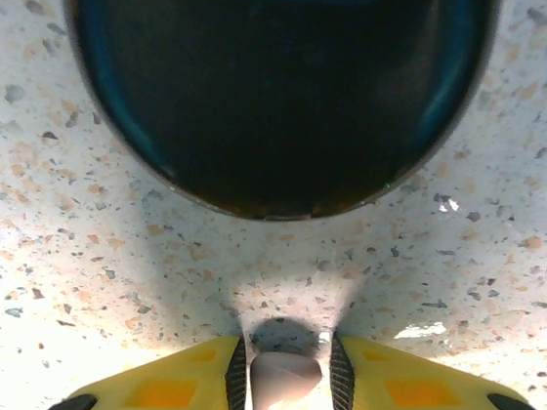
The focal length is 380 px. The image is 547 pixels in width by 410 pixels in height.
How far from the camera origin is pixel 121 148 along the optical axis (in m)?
0.068

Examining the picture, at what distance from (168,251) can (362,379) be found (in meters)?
0.045

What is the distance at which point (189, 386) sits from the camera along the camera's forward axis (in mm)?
69

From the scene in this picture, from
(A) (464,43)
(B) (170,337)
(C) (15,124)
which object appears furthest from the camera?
(B) (170,337)

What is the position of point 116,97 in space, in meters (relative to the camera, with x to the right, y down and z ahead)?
(-0.019, -0.013, 0.047)

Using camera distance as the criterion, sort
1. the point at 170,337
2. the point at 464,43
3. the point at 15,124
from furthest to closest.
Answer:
the point at 170,337, the point at 15,124, the point at 464,43

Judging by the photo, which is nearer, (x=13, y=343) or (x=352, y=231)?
(x=352, y=231)

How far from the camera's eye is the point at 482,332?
85mm

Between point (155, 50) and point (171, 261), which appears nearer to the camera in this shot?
point (155, 50)

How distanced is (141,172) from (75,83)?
0.058ft

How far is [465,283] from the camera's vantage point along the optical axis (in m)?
0.078

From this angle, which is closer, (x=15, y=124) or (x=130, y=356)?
(x=15, y=124)

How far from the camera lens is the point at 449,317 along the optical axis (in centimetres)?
8.3

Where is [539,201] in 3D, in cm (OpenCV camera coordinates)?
(4.8, -0.1, 6.8)

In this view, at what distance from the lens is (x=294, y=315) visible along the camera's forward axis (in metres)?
0.085

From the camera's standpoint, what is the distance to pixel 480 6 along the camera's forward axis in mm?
40

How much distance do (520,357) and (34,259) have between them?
0.113 metres

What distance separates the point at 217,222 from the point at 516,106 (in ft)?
0.181

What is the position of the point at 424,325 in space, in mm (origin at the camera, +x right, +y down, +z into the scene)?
(34, 27, 85)

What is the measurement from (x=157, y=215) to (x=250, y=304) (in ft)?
0.093

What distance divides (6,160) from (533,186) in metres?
0.096

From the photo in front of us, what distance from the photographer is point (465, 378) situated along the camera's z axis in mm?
66

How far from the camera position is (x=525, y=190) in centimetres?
6.7
